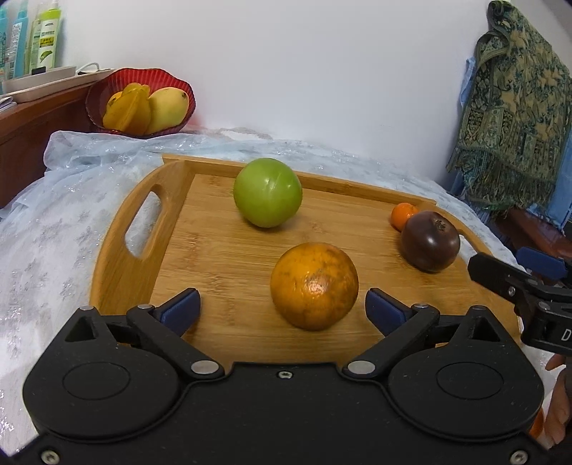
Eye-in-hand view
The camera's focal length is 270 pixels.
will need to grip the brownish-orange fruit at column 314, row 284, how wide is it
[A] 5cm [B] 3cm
[A] 5cm
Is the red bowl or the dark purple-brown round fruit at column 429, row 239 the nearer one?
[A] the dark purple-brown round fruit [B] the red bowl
[A] the dark purple-brown round fruit
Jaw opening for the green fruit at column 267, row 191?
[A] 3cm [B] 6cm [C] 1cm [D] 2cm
[B] 6cm
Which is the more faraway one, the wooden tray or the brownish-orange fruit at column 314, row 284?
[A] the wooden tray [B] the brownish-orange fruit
[A] the wooden tray
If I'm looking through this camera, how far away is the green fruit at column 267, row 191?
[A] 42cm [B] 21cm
[B] 21cm
